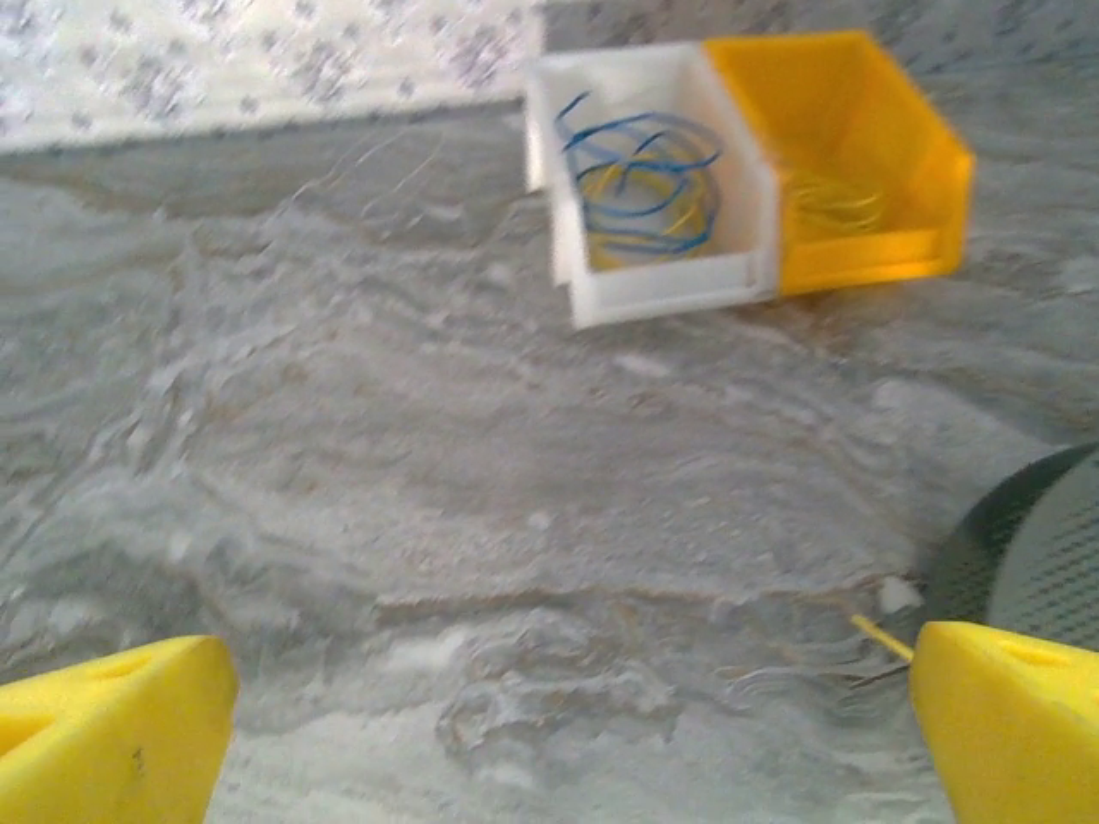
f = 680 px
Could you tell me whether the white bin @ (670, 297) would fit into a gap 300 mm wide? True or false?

true

